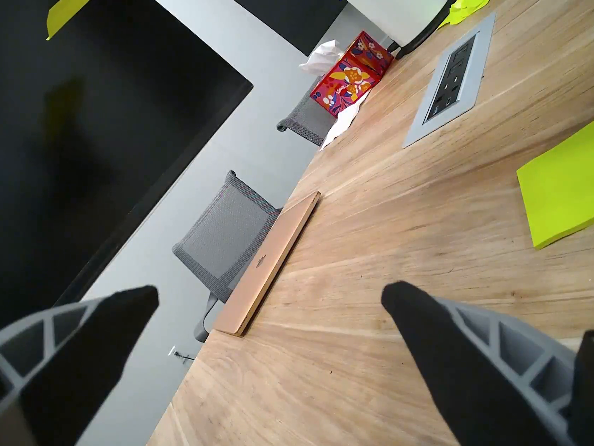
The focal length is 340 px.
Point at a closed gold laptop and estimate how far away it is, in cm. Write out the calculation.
Pixel: (270, 268)
Endpoints: (225, 333), (311, 192)
Size in pixels = √((311 - 225)² + (333 - 192)²) = 165 px
Real size ≈ 31.2 cm
Distance from the camera = focal length × real size / size in pixels = 340 × 31.2 / 165 = 64.3 cm
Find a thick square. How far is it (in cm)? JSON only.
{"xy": [583, 178], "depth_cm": 18.0}
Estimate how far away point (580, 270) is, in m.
0.154
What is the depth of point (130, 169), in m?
0.340
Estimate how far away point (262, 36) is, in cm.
257.8
